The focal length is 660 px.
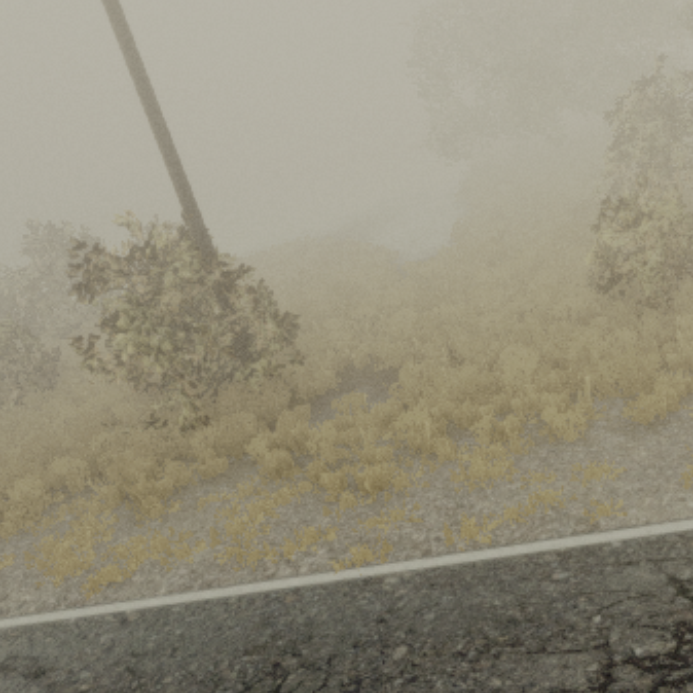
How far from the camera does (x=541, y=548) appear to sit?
5885mm

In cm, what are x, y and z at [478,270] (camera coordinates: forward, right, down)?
(1609, 328, -179)

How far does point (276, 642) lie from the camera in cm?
581

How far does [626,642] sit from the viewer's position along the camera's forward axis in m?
4.46

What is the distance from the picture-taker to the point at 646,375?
835 centimetres

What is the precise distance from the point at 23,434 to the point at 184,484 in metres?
6.12

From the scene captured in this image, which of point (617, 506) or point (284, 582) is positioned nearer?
point (617, 506)

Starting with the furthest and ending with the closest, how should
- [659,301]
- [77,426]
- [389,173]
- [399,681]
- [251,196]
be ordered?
[251,196] → [389,173] → [77,426] → [659,301] → [399,681]

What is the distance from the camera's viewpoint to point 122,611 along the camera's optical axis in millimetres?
7180

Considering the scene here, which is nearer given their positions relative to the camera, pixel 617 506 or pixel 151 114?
pixel 617 506

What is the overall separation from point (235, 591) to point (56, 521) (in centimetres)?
460

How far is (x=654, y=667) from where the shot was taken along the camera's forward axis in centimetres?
416

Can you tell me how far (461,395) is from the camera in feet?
32.5

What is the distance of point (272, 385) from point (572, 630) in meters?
8.17

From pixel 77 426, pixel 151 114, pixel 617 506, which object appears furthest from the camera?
pixel 77 426

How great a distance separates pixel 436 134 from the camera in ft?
113

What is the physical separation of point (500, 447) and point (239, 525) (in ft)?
11.2

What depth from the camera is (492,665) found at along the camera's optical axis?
15.4 ft

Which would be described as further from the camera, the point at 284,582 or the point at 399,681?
the point at 284,582

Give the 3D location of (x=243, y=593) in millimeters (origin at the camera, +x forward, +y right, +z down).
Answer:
(6776, -1044, 2584)

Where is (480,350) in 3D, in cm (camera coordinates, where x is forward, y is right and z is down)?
(1131, 236, 10)

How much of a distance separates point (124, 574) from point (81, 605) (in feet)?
1.80
